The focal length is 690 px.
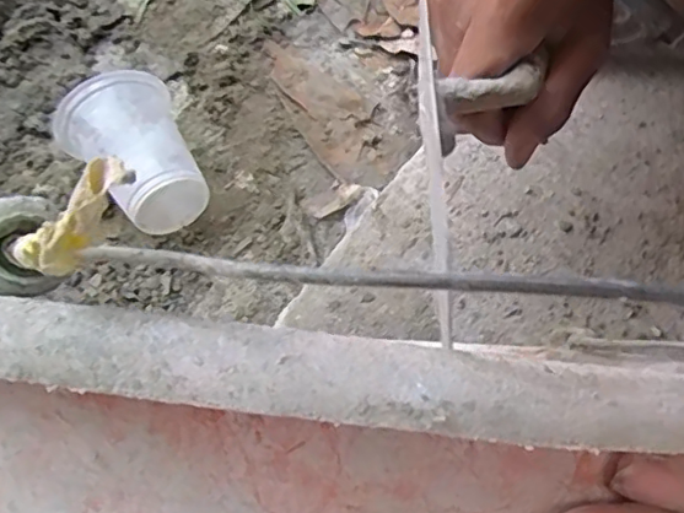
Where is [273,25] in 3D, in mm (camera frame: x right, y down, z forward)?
(-63, -213, 636)

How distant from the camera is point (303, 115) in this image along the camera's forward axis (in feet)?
1.944

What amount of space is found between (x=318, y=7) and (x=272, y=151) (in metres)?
0.170

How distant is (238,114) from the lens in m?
0.585

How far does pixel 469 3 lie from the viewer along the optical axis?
26.1cm

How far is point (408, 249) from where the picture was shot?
402 mm

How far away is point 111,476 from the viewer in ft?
0.378

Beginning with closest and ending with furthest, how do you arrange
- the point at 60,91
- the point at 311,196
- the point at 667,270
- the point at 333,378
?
the point at 333,378 < the point at 667,270 < the point at 311,196 < the point at 60,91

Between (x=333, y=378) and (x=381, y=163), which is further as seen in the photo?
(x=381, y=163)

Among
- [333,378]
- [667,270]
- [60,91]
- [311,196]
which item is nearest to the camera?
[333,378]

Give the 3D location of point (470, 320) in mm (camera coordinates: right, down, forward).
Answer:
(73, 36, 383)

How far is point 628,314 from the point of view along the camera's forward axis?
37.5 cm

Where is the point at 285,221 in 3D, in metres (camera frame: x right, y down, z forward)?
(-0.043, -0.027, 0.530)

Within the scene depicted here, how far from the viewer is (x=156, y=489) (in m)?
0.113

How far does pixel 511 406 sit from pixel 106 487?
67mm

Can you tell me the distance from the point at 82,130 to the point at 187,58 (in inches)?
5.37

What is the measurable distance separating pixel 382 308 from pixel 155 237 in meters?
0.218

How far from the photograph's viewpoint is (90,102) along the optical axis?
50.8cm

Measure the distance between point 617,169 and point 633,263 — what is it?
6.2 cm

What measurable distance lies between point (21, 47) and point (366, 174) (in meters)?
0.309

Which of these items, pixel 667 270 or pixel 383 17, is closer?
pixel 667 270

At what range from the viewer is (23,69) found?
1.964 feet

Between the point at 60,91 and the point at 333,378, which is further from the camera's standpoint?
the point at 60,91
